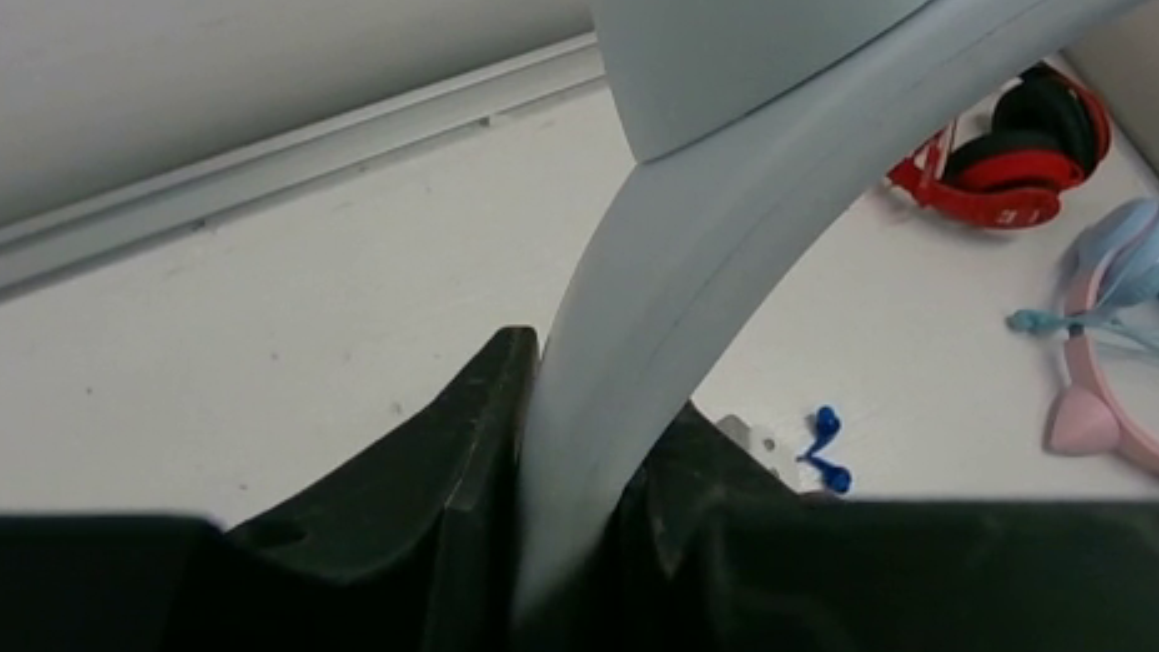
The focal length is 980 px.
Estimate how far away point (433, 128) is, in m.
0.709
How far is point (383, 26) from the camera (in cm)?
66.7
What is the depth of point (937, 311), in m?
0.711
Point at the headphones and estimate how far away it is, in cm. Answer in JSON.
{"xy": [1000, 181], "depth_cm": 68.9}
